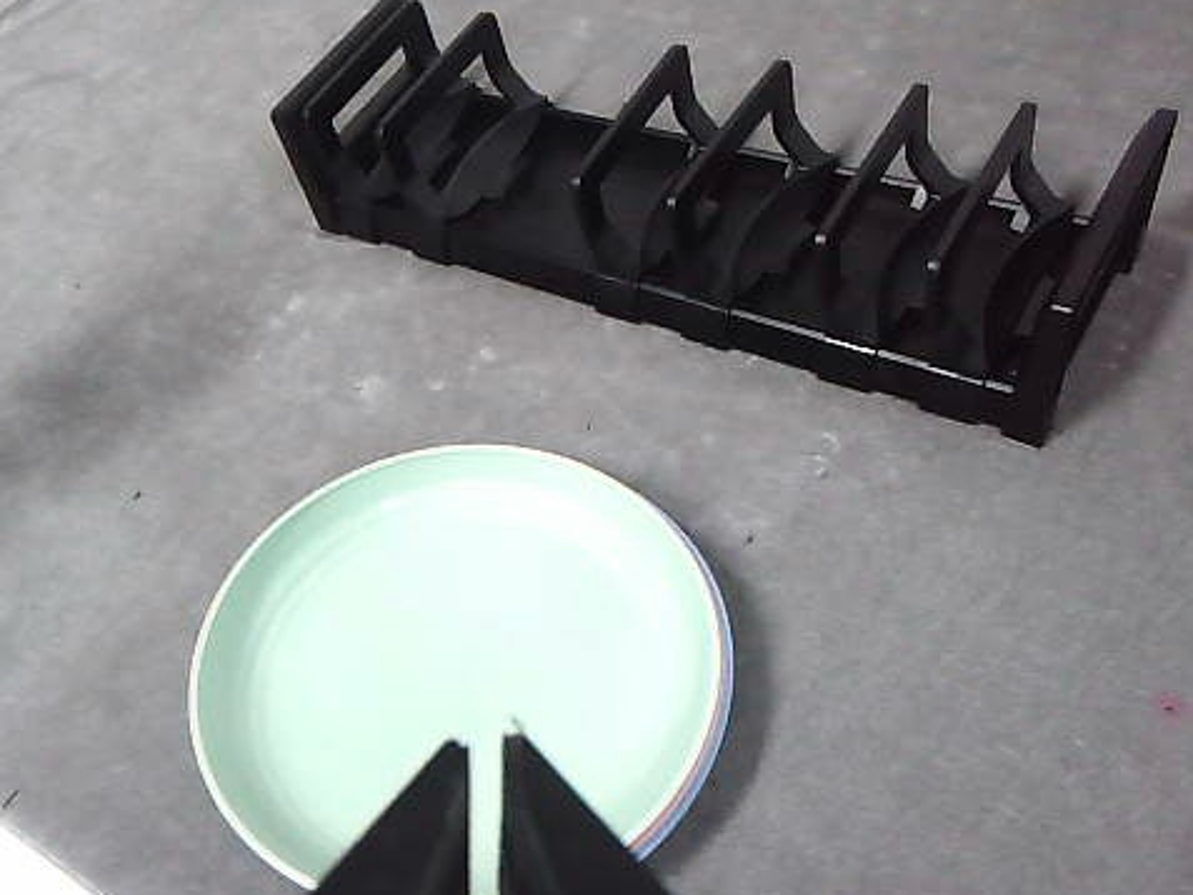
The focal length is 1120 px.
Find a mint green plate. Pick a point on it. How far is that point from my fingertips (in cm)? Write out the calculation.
Where the fingertips would meet: at (489, 777), depth ≈ 12.3 cm
Mint green plate: at (468, 596), depth ≈ 47.4 cm
Ahead = object depth - fingertip depth = 47.4 - 12.3 = 35.1 cm
Right of the fingertips ≈ -0.6 cm
Down from the fingertips ≈ 0.8 cm
Straight-line distance = √(ahead² + right² + down²) = √(35.1² + (-0.6)² + 0.8²) = 35.1 cm
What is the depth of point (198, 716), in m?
0.436
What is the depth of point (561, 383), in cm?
54.1
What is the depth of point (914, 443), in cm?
47.6
